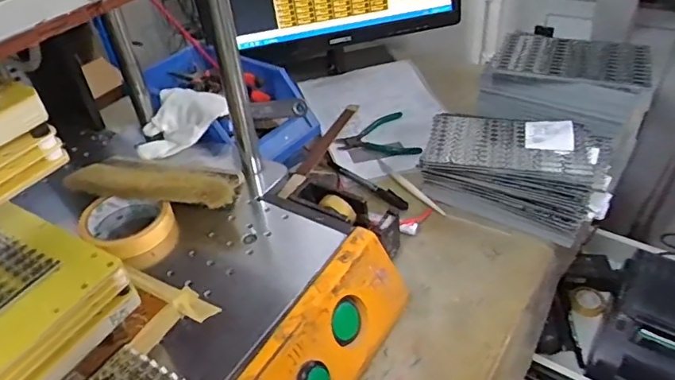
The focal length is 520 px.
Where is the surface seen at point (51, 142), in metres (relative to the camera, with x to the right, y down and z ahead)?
(-0.184, -0.030, 0.334)

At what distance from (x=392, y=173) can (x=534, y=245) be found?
0.215m

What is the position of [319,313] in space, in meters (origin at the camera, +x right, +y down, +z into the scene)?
(-0.016, 0.112, 0.473)

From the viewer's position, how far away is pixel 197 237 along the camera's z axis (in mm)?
594

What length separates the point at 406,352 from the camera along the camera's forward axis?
0.523 meters

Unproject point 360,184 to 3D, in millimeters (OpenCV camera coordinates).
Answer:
(31, -7, 707)

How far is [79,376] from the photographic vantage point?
0.430 m

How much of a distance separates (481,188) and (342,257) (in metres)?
0.226

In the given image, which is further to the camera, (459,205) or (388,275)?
(459,205)

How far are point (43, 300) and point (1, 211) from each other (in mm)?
132

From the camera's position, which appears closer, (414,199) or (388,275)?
(388,275)

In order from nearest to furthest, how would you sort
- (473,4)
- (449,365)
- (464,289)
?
(449,365), (464,289), (473,4)

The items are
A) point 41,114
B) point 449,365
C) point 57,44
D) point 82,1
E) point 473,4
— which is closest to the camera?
point 82,1

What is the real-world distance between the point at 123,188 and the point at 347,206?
0.801 ft

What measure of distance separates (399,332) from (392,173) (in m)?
0.259

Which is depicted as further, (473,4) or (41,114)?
(473,4)

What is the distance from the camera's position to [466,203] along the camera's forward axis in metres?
0.658

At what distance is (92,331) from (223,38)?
0.972ft

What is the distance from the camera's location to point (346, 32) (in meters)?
0.903

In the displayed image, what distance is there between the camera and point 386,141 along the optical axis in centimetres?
79.7

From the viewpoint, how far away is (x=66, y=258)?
1.350 feet

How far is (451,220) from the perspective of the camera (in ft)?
2.181

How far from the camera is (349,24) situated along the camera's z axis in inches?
34.72
